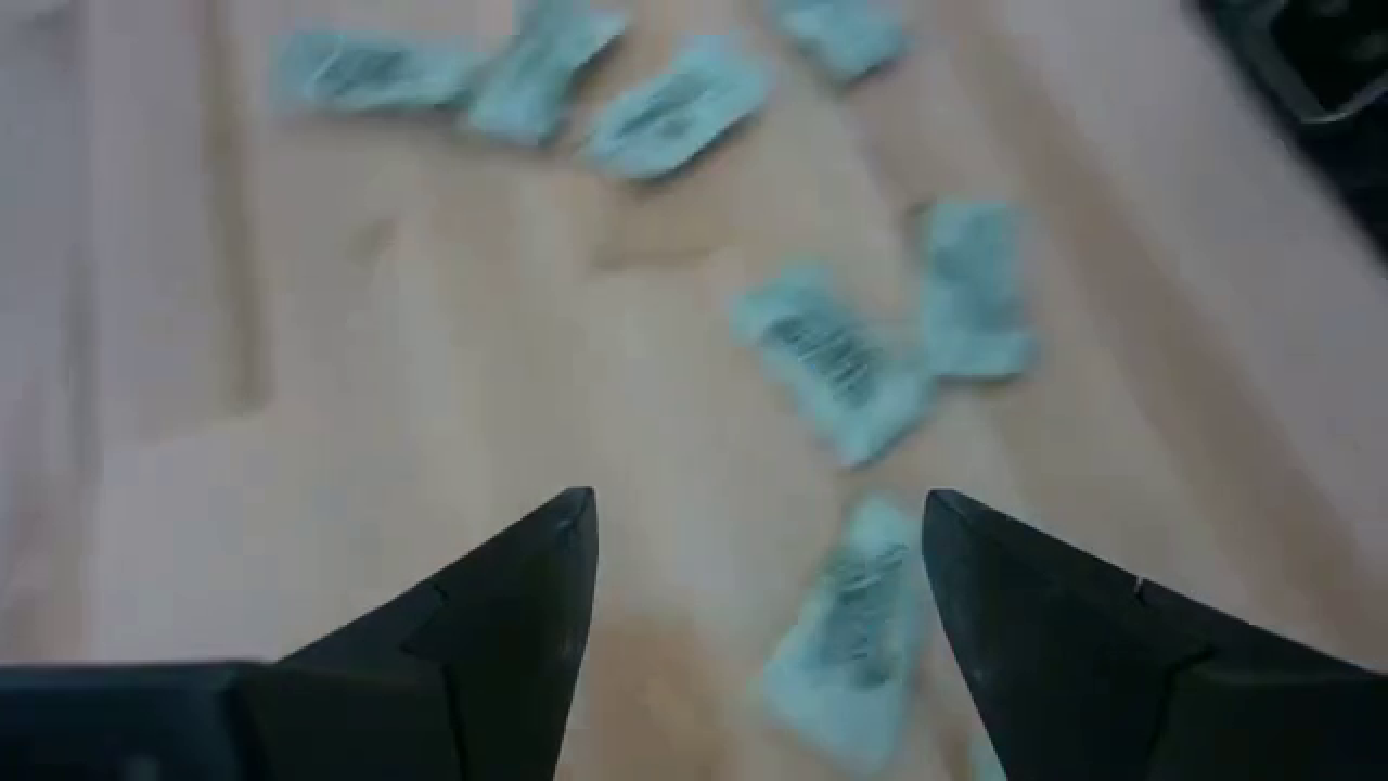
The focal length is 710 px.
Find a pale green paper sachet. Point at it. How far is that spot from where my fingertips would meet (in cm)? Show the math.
Where the fingertips would meet: at (765, 520), depth ≈ 11.0 cm
Pale green paper sachet: at (855, 380), depth ≈ 18.4 cm
Ahead = object depth − fingertip depth = 18.4 − 11.0 = 7.4 cm
Right of the fingertips ≈ 3.1 cm
Down from the fingertips ≈ -2.3 cm
Distance = √(ahead² + right² + down²) = √(7.4² + 3.1² + (-2.3)²) = 8.3 cm
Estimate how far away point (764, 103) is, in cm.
22.0
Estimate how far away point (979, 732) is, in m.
0.159
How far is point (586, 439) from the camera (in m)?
0.180
